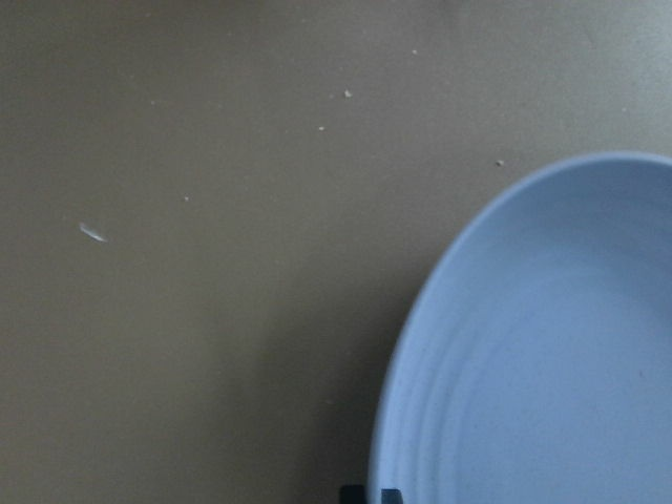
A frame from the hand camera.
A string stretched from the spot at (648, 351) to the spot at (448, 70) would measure 5.5 inches.
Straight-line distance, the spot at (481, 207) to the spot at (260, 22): 4.4 inches.
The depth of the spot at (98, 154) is 6.4 inches.
